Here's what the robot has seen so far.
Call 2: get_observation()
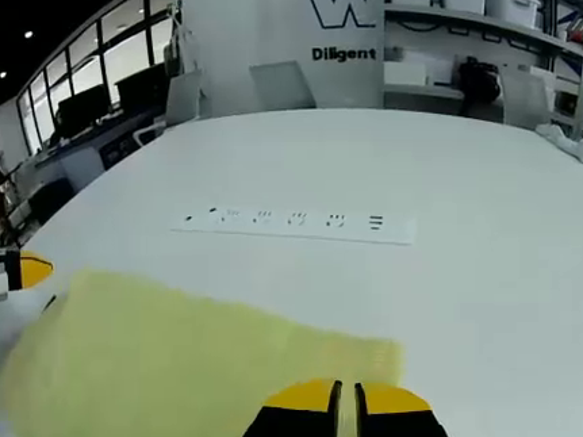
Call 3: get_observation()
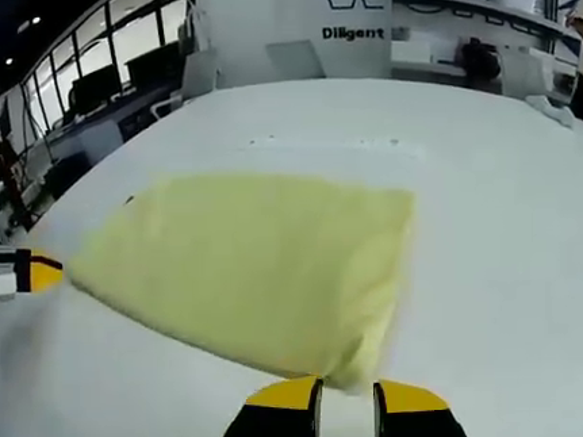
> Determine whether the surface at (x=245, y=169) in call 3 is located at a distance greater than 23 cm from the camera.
yes
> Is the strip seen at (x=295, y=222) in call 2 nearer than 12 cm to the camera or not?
no
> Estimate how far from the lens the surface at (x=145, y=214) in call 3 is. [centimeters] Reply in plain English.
Looks like 32.5 cm.
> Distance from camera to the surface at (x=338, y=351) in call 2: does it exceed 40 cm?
no
